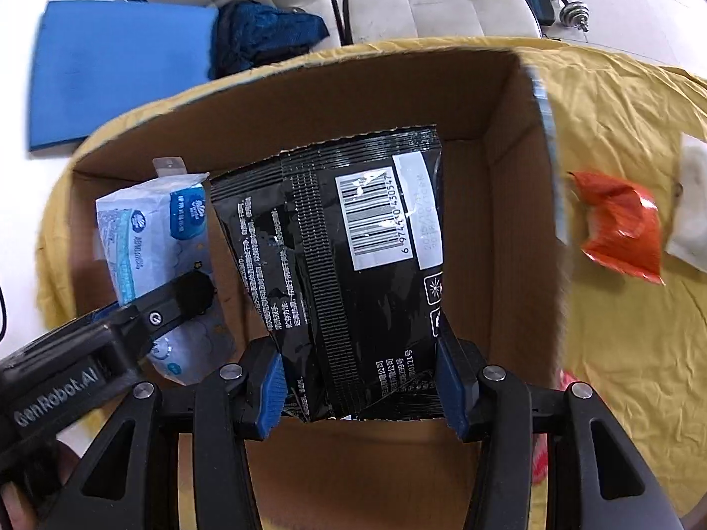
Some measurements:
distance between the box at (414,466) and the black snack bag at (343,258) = 20cm
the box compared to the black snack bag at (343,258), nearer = the black snack bag
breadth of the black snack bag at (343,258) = 6cm
